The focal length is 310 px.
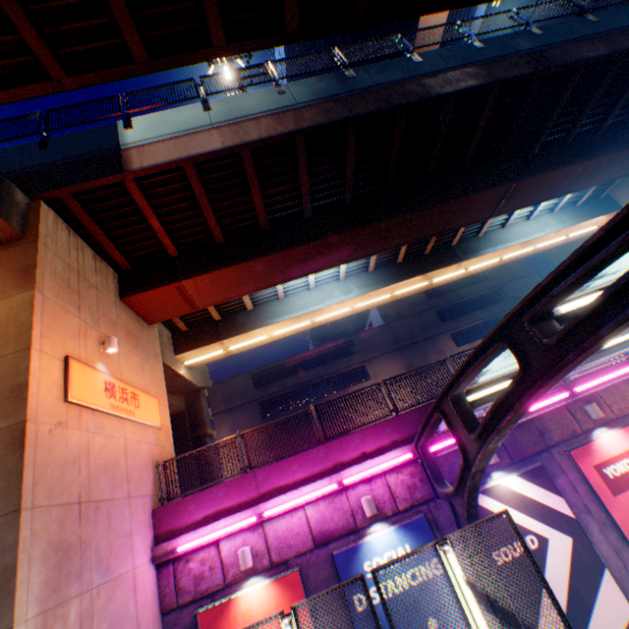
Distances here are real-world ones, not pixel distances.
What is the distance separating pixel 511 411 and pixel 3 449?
8.28 metres

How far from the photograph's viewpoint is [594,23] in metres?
12.1

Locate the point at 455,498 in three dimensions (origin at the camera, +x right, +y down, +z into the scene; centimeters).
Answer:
(316, 413, 705)

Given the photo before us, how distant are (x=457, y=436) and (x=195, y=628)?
7.88m

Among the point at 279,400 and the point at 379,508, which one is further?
the point at 279,400

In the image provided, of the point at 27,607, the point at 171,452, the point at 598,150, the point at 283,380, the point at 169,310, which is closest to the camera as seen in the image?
the point at 27,607

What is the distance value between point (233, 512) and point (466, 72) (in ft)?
52.0

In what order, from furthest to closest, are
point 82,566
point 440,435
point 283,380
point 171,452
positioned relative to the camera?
point 283,380, point 171,452, point 440,435, point 82,566

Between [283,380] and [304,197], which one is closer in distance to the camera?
[304,197]

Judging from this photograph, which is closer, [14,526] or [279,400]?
[14,526]

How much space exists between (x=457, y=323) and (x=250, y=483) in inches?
1193

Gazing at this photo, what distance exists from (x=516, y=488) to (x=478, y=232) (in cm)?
1445

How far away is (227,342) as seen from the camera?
1653 centimetres

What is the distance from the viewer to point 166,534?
8508 mm

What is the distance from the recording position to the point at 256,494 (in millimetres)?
8875

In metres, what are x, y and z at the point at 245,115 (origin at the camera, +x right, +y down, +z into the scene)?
(-2.20, -6.31, 9.98)

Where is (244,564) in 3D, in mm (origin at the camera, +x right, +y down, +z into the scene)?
(-1740, 6195, 7789)

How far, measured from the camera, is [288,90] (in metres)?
10.5

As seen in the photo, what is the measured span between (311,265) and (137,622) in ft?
37.6

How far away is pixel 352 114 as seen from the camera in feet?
32.5

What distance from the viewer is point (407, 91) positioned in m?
10.4

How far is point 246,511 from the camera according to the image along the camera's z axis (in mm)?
8508

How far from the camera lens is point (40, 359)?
259 inches
